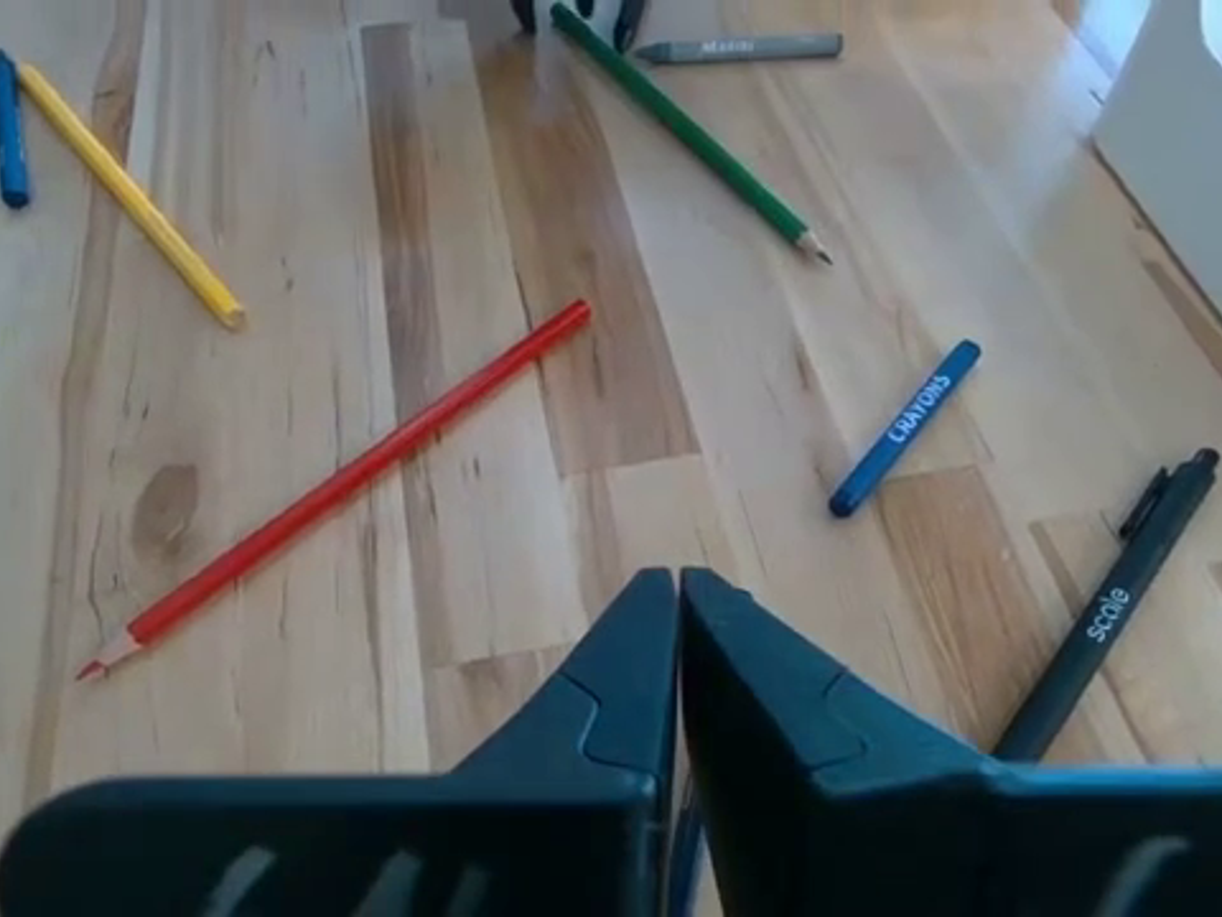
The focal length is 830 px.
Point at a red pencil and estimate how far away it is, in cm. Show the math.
Location: (238, 561)
Opposite edges: (77, 678), (590, 306)
Size in the image = √((590 - 77)² + (678 - 306)²) = 634 px
True size ≈ 17.4 cm
Distance from the camera = focal length × true size / size in the image = 830 × 17.4 / 634 = 22.8 cm
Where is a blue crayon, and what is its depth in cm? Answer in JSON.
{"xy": [854, 492], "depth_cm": 23.5}
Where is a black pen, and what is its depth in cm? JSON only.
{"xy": [1169, 500], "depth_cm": 23.7}
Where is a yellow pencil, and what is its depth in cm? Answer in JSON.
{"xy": [202, 281], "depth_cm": 26.4}
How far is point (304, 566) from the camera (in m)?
0.222
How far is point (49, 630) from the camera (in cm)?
20.9
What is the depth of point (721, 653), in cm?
8.1
